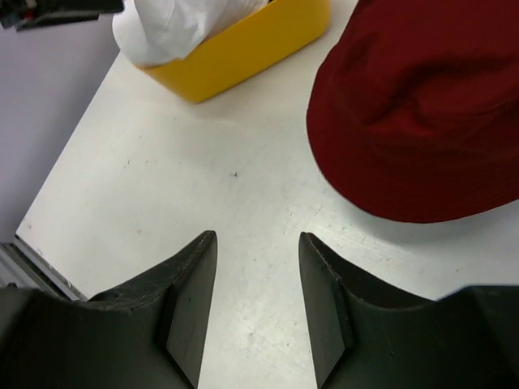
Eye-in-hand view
Query: Looking at a transparency of this image from the side where it reads correctly, is the maroon hat at <413, 117> to the left or right?
Result: Right
Query: In a left-right mirrored copy of this photo, which side shows the maroon hat at <413, 117>, left or right?
Result: Left
